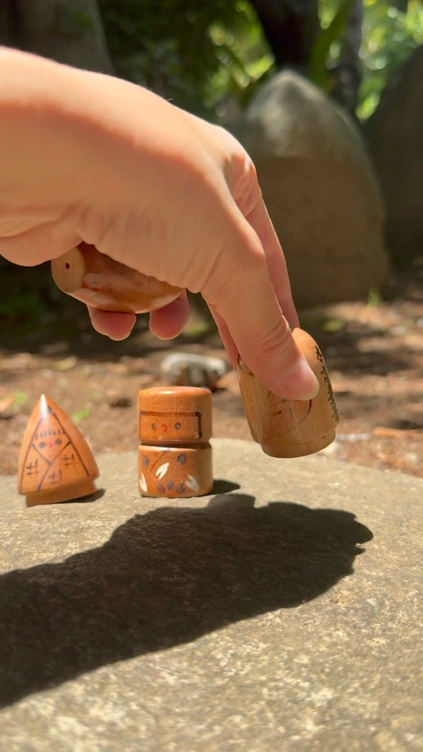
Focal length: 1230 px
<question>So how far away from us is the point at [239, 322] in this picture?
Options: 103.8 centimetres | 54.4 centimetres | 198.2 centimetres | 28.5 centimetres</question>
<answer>103.8 centimetres</answer>
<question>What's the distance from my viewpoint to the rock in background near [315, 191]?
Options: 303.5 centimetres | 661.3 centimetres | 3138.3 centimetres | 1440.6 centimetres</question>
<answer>303.5 centimetres</answer>
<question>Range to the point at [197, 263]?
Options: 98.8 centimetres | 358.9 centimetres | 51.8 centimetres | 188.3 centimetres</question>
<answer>98.8 centimetres</answer>
